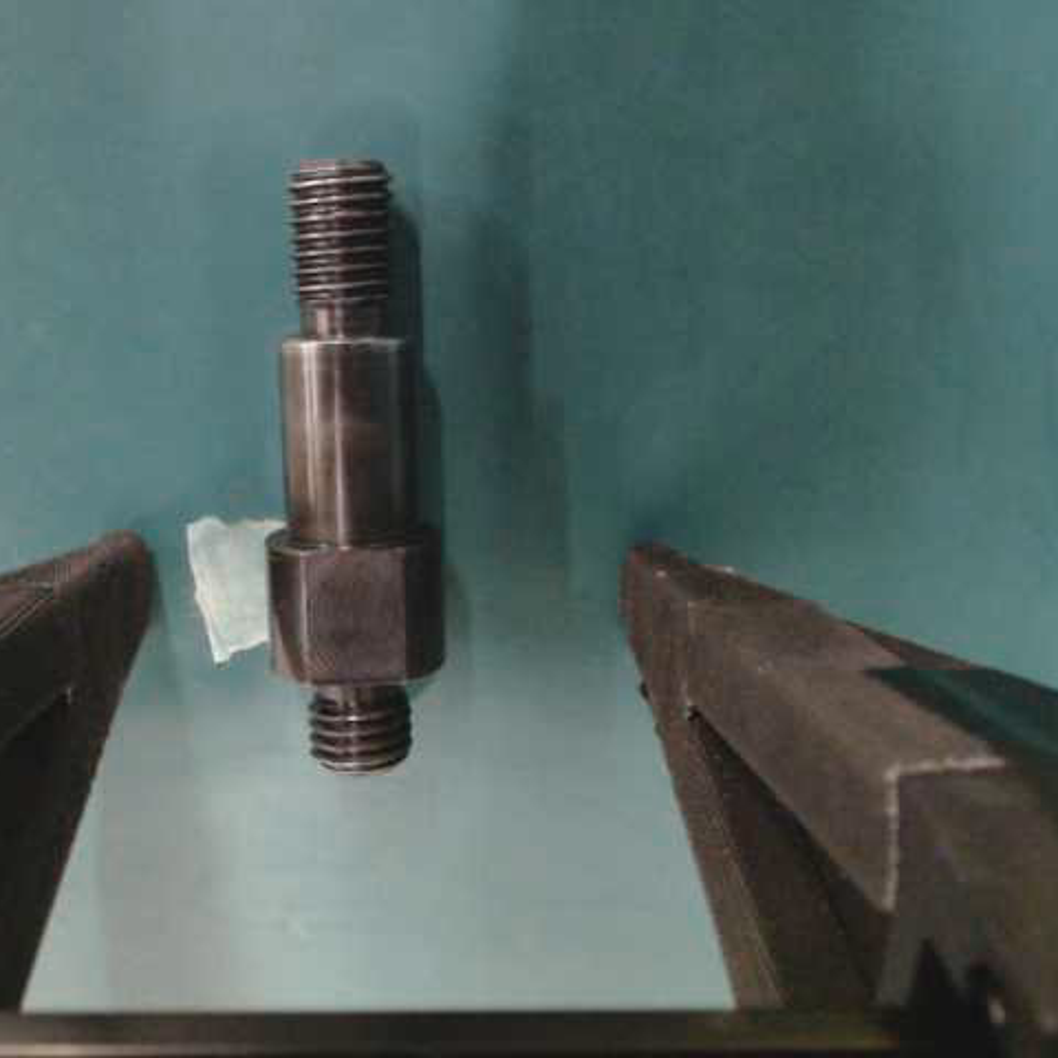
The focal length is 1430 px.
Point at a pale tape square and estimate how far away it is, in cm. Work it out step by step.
Position in the image: (225, 585)
Edges: (229, 660), (234, 521)
Apparent span = sqrt((234 - 229)**2 + (660 - 521)**2) = 139 px
Physical span ~ 1.6 cm
Distance = focal length * physical span / apparent span = 1430 * 1.6 / 139 = 16.5 cm
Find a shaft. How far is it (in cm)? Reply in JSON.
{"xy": [353, 554], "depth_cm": 13.8}
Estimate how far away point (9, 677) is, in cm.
11.8
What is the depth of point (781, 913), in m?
0.12
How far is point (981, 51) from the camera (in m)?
0.14
